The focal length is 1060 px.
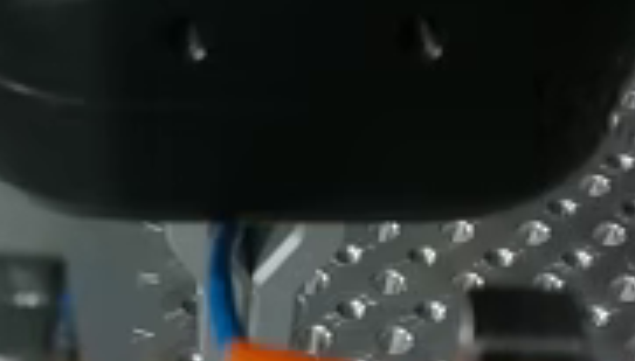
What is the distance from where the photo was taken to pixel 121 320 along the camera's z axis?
0.884 ft

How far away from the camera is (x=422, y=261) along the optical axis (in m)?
0.29

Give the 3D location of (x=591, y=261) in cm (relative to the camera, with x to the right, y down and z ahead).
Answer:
(7.2, 2.2, 29.8)

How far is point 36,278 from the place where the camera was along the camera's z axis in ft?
0.17

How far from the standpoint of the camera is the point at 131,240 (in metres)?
0.29

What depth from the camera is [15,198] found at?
0.992ft

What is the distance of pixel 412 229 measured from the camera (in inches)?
11.86

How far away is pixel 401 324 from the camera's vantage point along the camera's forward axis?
0.902ft

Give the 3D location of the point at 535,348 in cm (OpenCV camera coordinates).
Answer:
(1.0, 0.8, 5.3)

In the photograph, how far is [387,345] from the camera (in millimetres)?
272

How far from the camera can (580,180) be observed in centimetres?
32.1
